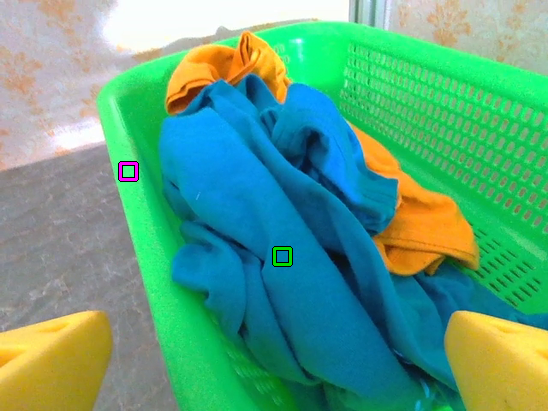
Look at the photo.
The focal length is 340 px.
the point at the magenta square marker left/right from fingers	left by 8.3 cm
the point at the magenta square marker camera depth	18.5 cm
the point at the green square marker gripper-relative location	right by 0.1 cm, up by 0.0 cm, forward by 3.4 cm
